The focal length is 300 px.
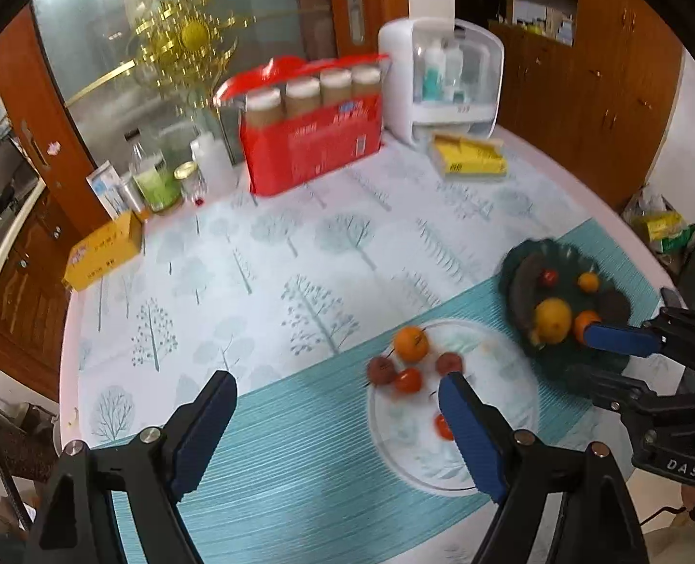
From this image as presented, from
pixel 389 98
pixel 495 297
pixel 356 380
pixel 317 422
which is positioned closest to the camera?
pixel 317 422

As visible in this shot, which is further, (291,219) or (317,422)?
(291,219)

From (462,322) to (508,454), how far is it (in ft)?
0.968

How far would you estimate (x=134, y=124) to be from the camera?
0.441 m

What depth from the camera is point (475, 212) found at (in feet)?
1.507

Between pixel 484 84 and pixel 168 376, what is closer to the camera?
pixel 168 376

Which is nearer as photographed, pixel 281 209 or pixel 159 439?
pixel 159 439

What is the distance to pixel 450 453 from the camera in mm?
252

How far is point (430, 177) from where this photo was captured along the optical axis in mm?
524

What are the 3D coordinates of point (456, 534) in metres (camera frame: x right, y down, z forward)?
(0.112, 0.245, 0.197)

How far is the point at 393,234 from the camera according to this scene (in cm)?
43.5

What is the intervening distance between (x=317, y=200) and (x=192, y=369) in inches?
13.18

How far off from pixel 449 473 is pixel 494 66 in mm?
733

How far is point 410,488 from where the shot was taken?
23.4 cm

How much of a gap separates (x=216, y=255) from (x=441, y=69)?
0.557m

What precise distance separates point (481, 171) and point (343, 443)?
50.5cm

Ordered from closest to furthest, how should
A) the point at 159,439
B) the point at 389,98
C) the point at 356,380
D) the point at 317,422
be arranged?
the point at 159,439, the point at 317,422, the point at 356,380, the point at 389,98

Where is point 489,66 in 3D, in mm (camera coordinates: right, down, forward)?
(311, -471, 462)

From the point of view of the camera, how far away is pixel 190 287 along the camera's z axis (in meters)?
0.399

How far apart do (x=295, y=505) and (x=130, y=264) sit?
0.487 m

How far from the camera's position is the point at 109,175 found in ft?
1.443

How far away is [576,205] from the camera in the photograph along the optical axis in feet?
1.562

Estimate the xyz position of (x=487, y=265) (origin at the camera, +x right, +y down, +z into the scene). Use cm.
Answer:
(20.0, -2.5, 39.2)
